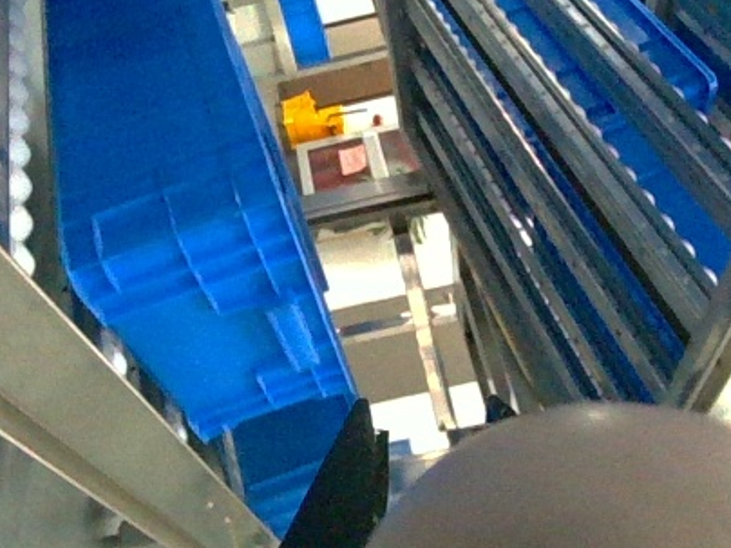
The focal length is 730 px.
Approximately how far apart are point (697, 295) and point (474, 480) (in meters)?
0.753

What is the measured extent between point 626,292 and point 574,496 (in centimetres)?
82.8

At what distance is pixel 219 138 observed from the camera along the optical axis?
1.796ft

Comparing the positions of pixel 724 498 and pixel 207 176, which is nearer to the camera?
pixel 724 498

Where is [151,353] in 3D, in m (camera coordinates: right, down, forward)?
(-0.173, 0.064, 0.585)

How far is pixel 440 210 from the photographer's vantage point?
164.4 cm

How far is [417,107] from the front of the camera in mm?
1674

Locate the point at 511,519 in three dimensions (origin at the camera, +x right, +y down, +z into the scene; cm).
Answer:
(1.6, 2.7, 8.0)

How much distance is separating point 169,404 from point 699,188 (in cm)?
55.3

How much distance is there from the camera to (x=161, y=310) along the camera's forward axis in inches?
21.33

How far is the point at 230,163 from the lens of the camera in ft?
1.715

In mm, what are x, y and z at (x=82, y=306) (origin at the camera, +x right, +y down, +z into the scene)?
(-207, 23, 526)

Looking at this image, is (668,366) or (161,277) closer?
(161,277)

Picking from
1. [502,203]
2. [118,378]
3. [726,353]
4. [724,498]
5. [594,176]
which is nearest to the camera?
[724,498]

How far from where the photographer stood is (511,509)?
8.1 centimetres

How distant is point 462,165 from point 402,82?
264 mm

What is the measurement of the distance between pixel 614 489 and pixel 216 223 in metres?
0.449

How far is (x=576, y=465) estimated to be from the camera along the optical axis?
0.270ft

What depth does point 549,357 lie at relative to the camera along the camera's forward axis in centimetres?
109.0

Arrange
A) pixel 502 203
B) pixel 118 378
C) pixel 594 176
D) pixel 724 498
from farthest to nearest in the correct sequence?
1. pixel 502 203
2. pixel 594 176
3. pixel 118 378
4. pixel 724 498

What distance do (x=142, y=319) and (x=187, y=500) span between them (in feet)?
0.488

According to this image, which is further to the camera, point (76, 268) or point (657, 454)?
point (76, 268)

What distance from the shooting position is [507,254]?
4.491 ft
